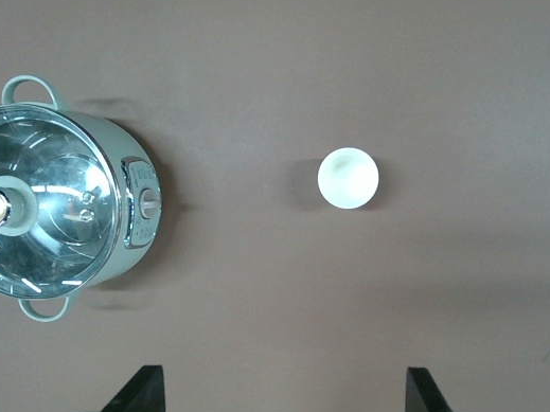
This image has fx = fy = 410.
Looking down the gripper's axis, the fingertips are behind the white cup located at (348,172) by 37.2 centimeters.
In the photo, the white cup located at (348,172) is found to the right of the gripper.
